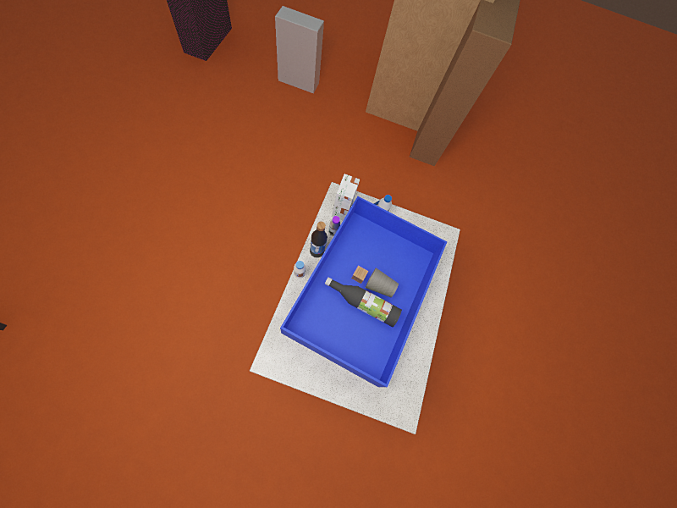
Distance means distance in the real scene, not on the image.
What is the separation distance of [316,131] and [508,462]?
8.474 ft

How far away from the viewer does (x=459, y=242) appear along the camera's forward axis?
2405mm

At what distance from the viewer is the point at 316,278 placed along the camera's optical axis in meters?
1.289

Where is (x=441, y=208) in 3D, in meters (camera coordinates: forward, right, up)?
(2.498, 0.786, 0.346)

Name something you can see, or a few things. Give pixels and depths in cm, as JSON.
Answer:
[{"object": "box", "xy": [344, 196], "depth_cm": 124.0}, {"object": "bottle", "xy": [367, 302], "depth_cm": 120.2}, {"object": "block", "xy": [360, 274], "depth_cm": 127.0}]

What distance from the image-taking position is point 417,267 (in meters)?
1.362

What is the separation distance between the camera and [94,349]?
1842 mm

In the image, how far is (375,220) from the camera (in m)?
1.397

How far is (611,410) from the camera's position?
2.079 meters

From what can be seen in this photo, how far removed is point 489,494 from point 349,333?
4.715 feet

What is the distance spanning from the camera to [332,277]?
130.0 centimetres

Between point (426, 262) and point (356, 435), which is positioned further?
point (356, 435)

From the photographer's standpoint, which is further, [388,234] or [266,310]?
[266,310]

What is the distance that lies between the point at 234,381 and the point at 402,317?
113.9 cm

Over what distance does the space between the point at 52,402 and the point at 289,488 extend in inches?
52.40

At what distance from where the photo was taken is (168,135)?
2.438 m

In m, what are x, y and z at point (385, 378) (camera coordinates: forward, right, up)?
(1.105, 0.159, -0.422)

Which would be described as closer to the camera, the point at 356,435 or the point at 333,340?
the point at 333,340
